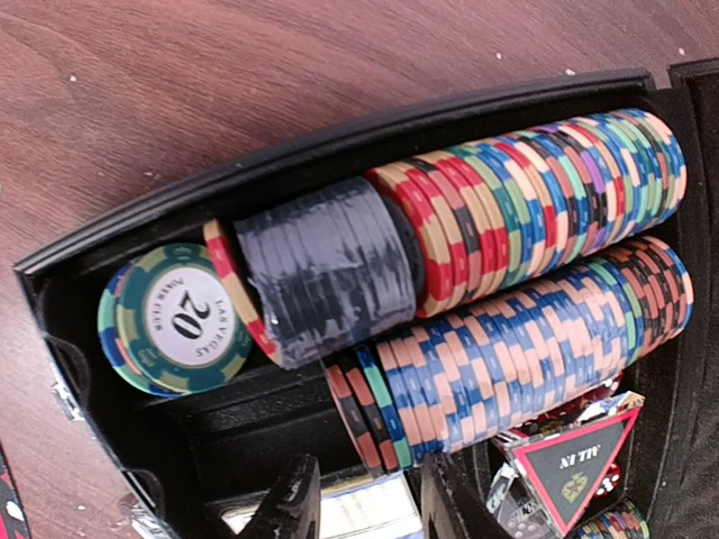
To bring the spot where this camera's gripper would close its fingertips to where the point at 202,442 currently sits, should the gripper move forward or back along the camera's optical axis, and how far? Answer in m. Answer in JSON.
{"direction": "forward", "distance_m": 0.028}

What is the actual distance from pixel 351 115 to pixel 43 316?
0.11m

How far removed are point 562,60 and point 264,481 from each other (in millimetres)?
186

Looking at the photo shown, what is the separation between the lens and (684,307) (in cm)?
9.2

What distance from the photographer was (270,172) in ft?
0.28

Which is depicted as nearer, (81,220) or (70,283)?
(70,283)

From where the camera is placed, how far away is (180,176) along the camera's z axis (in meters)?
0.11

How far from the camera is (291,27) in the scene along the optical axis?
104 mm

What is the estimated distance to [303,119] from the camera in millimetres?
111

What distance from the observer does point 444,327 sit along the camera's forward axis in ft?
0.32

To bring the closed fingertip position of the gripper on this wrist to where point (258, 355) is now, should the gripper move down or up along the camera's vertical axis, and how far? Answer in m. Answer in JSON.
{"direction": "up", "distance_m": 0.029}

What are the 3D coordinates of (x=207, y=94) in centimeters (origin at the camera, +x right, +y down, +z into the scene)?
(-4.9, -5.4, 10.5)

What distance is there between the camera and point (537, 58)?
0.12 m

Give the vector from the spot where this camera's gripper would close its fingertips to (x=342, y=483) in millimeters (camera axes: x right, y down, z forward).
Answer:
(-9, 16, 19)

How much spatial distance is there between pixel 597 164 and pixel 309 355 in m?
0.08

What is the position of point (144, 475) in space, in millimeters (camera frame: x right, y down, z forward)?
(-68, 65, 92)

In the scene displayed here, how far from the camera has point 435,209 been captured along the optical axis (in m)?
0.08

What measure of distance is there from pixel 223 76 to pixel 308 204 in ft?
0.20

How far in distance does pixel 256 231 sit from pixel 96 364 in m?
0.06

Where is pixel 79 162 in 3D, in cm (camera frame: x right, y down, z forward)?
(-9.7, -3.5, 10.2)

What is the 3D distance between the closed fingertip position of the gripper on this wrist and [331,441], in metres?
0.03

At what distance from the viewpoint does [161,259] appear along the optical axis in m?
0.09

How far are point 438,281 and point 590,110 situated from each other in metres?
0.07

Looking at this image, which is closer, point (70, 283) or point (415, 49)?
point (70, 283)
